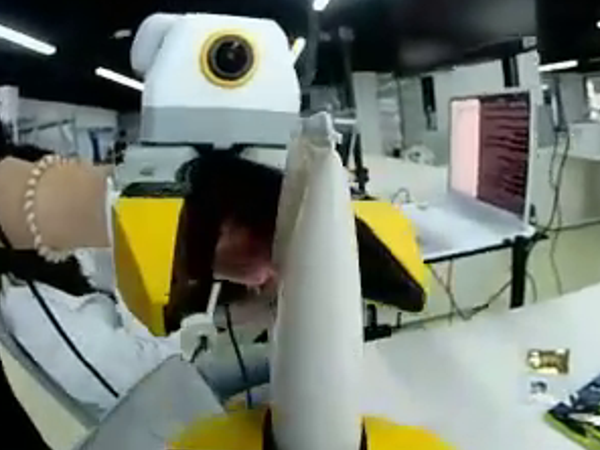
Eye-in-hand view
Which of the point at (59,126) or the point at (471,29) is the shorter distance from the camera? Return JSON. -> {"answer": "point at (471,29)"}
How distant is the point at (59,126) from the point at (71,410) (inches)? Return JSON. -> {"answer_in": 227.9}
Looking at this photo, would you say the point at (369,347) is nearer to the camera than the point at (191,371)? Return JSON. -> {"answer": false}
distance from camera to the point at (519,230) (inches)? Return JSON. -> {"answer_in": 26.4}
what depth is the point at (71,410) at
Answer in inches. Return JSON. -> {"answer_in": 26.1}
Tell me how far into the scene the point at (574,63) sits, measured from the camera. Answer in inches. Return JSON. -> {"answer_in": 185.8}
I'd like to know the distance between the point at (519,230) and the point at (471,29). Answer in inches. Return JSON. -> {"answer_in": 14.0}
